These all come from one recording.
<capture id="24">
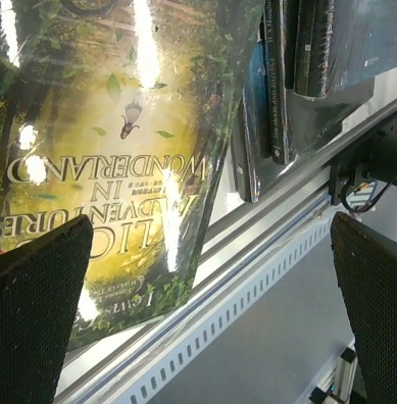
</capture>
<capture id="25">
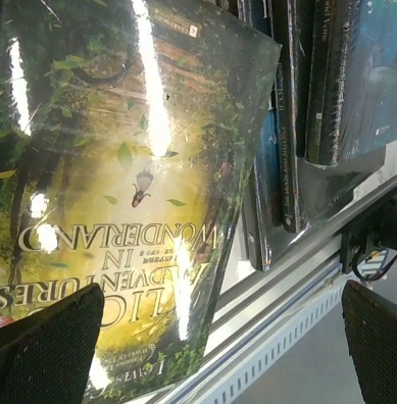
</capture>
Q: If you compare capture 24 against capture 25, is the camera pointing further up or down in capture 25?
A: up
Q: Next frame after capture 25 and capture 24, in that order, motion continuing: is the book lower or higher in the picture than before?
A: higher
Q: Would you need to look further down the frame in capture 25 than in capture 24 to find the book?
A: yes
